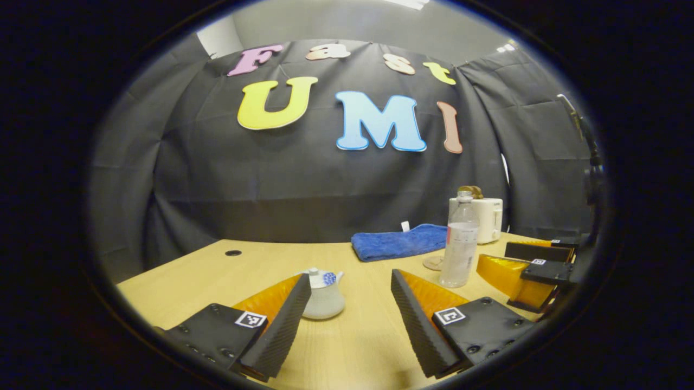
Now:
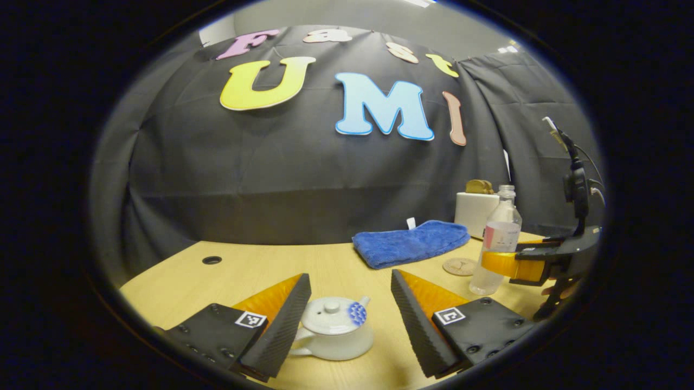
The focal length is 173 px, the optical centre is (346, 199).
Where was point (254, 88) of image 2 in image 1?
[266, 108]
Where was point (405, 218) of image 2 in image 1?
[400, 221]
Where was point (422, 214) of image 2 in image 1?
[417, 218]
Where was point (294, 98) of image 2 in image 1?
[301, 118]
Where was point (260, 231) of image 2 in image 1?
[274, 230]
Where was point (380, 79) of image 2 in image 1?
[376, 96]
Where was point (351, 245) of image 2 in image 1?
[350, 243]
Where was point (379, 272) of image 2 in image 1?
[368, 266]
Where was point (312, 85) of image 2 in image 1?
[315, 105]
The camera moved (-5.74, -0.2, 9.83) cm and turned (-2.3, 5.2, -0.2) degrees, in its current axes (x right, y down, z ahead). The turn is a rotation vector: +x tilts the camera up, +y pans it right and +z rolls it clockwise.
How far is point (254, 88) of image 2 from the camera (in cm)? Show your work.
Same point in image 1: (266, 108)
Lens distortion: too large to triangulate
Depth by eye ≈ 43.1 cm
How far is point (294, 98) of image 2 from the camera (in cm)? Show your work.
Same point in image 1: (301, 118)
Lens distortion: too large to triangulate
Depth by eye ≈ 47.6 cm
